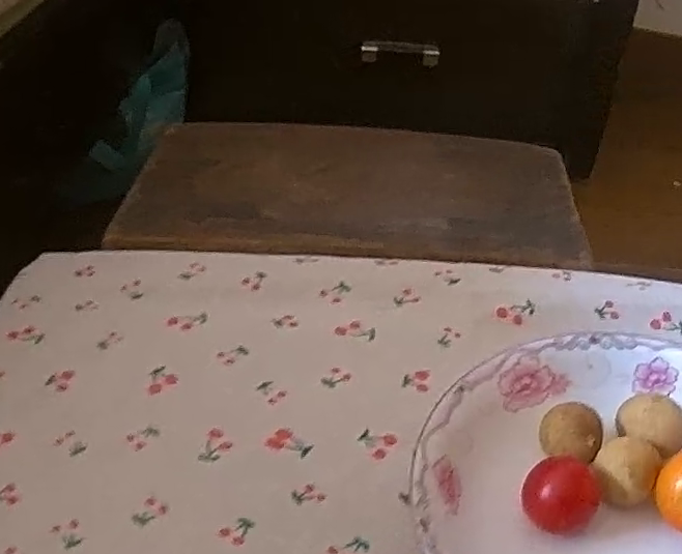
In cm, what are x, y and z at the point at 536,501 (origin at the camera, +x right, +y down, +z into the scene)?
(6.8, 7.8, 25.7)

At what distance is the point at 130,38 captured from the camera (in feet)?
2.476

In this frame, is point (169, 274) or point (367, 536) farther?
point (169, 274)

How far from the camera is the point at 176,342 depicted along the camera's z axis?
14.03 inches

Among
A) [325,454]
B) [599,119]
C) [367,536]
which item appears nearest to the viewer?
[367,536]

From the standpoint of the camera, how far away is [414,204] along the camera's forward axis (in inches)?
18.09

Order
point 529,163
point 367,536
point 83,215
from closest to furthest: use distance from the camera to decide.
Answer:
point 367,536, point 529,163, point 83,215

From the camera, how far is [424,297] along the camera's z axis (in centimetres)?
38.6

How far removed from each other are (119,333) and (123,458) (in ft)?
0.264

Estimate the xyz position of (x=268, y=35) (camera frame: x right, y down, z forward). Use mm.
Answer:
(-93, -292, 906)

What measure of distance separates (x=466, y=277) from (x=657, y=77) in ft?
3.524

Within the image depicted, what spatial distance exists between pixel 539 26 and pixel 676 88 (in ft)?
1.777

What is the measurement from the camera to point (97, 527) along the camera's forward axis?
26.4 cm

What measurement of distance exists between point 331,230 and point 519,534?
21.9 centimetres

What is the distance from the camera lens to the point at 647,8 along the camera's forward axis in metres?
1.233

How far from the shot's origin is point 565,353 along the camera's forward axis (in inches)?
12.27

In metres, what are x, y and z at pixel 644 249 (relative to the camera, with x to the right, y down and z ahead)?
(0.370, -0.043, 0.908)

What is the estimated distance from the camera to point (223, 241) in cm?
42.2

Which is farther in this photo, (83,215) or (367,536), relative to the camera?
(83,215)

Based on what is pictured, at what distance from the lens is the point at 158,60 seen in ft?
2.725

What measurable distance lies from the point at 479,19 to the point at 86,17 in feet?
1.539

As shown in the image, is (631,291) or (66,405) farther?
(631,291)

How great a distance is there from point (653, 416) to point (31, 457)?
0.248m
